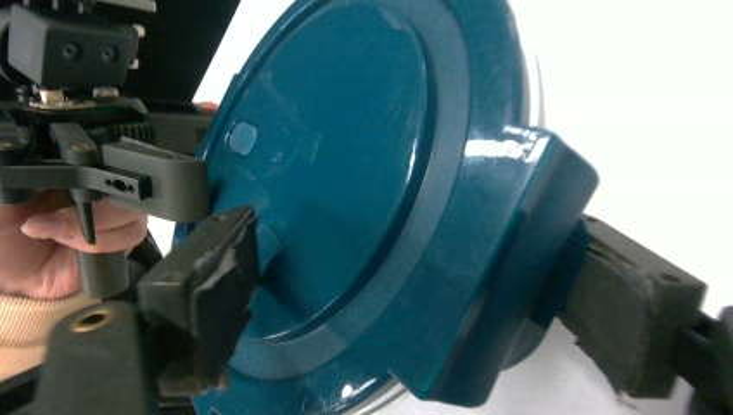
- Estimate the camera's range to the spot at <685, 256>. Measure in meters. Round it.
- 0.10 meters
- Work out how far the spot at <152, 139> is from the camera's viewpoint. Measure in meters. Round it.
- 0.19 meters
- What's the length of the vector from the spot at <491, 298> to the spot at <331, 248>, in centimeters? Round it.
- 4 centimeters
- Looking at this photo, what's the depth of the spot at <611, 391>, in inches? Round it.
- 4 inches
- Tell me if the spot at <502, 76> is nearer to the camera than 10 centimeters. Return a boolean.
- True
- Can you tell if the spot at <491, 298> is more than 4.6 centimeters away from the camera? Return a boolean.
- True
